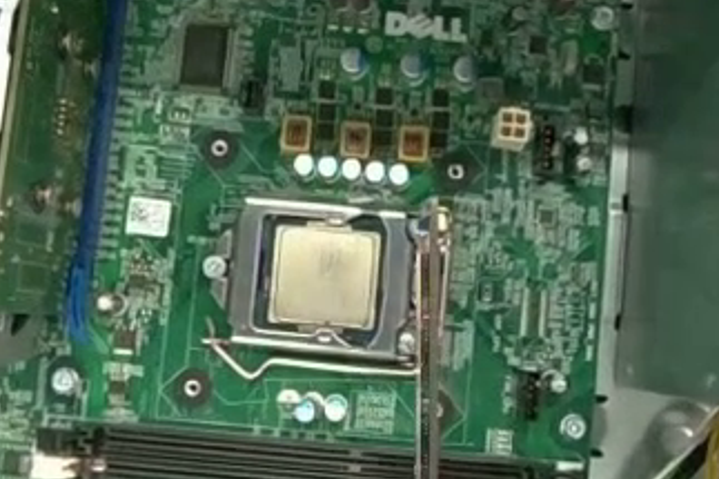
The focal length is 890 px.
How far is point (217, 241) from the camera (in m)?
0.276
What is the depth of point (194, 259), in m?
0.275
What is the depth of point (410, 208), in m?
0.278
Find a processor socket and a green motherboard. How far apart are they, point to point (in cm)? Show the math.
Processor socket: pixel (317, 281), depth ≈ 27.1 cm
Green motherboard: pixel (330, 81), depth ≈ 28.2 cm
Gap across the image ≈ 6.4 cm
Depth gap = 28.2 − 27.1 = 1.1 cm
Total distance = √(gap across the image² + depth gap²) = √(6.4² + 1.1²) = 6.5 cm
